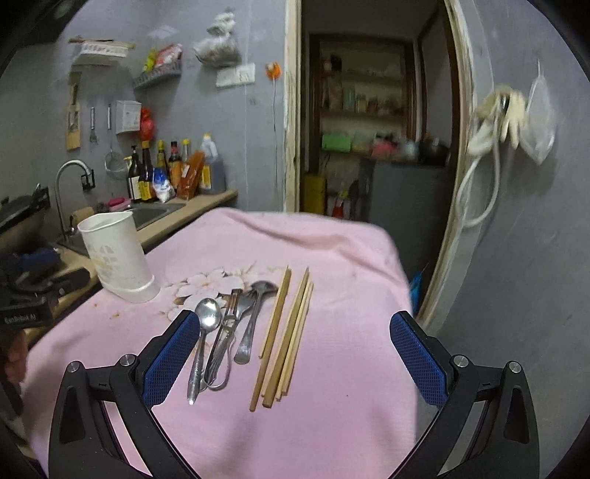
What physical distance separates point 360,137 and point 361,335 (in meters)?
2.028

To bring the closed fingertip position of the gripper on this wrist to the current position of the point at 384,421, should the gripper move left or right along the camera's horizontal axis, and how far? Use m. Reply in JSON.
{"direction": "right", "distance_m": 0.077}

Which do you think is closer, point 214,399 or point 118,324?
point 214,399

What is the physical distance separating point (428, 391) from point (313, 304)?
236mm

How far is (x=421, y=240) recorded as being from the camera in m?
1.198

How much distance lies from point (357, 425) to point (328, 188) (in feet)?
6.736

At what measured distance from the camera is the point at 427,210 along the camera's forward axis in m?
1.117

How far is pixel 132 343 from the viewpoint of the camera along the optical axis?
0.678 feet

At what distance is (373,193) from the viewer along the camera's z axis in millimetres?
1136

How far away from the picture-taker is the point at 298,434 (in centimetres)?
13.8

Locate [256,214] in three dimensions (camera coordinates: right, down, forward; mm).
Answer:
(-91, -77, 553)

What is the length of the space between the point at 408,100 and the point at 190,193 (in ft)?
6.275

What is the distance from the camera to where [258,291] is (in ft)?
1.045

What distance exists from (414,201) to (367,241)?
2.999 ft

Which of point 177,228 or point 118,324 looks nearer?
point 118,324

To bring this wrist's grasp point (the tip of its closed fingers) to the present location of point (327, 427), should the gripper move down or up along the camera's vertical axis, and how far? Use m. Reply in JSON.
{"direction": "down", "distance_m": 0.115}

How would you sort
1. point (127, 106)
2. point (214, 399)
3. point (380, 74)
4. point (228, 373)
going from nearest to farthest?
1. point (214, 399)
2. point (228, 373)
3. point (127, 106)
4. point (380, 74)

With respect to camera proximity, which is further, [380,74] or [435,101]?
[380,74]

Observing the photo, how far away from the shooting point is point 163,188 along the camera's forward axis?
2.623 ft

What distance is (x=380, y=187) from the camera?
3.648 ft

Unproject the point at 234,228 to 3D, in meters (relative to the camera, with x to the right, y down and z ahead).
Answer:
(-0.135, -0.040, 0.512)

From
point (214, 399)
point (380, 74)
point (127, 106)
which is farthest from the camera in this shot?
point (380, 74)

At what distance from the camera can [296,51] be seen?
64.1cm

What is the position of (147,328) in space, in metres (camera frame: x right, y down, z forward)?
(-0.187, 0.106, 0.235)

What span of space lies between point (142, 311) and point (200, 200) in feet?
1.994

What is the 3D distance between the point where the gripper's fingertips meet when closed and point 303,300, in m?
0.174

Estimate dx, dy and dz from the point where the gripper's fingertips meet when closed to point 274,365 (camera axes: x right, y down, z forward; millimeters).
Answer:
(-20, 84, 76)
